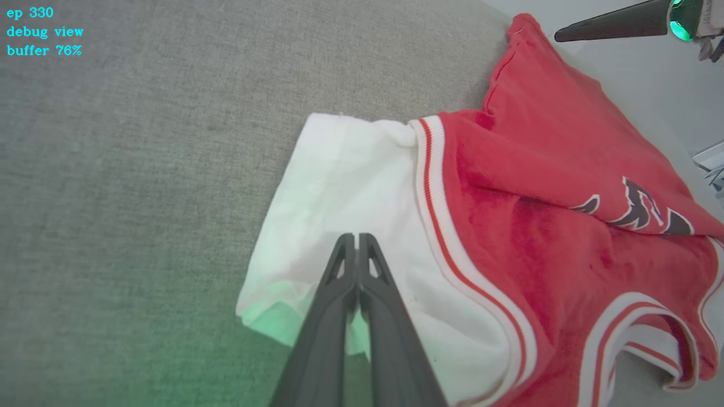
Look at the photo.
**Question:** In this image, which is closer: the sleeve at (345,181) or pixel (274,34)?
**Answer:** the sleeve at (345,181)

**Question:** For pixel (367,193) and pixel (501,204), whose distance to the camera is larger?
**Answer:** pixel (501,204)

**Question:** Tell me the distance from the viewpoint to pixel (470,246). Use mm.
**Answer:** approximately 119 mm

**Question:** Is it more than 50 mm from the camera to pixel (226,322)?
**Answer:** yes

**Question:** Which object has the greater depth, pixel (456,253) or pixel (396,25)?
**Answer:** pixel (396,25)

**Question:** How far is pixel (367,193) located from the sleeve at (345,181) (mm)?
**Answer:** approximately 11 mm

